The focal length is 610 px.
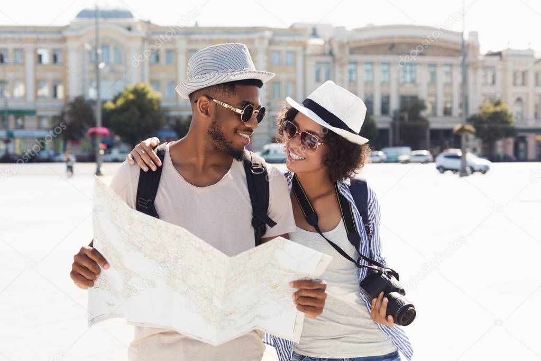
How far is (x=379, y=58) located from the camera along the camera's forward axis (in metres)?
57.5

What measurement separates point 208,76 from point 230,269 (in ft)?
2.65

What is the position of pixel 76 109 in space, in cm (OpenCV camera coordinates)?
(-1590, -584, 5000)

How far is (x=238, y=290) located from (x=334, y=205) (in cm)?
65

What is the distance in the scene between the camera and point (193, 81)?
2.41 meters

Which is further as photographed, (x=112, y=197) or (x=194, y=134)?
(x=194, y=134)

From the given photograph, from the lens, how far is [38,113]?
54.5 meters

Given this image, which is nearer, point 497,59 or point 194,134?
point 194,134

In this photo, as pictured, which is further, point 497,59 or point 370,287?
point 497,59

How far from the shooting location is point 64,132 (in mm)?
50344

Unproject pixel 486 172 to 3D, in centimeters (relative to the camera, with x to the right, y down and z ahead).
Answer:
(1055, -40, 2977)

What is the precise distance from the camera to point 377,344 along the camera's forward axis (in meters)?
2.41

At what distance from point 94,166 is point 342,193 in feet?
131

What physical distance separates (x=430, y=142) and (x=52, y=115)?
35.2 meters

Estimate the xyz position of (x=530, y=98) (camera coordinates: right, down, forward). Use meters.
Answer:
(26.01, -8.18, 60.97)

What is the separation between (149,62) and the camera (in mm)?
54500

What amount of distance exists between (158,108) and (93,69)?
28.1ft

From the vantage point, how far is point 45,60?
54.7m

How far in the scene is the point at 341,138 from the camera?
259 cm

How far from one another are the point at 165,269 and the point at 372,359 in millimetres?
910

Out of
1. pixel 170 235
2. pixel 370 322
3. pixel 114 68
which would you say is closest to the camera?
pixel 170 235

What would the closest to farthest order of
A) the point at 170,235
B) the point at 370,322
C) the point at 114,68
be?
the point at 170,235
the point at 370,322
the point at 114,68

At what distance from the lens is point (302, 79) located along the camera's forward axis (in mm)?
55344
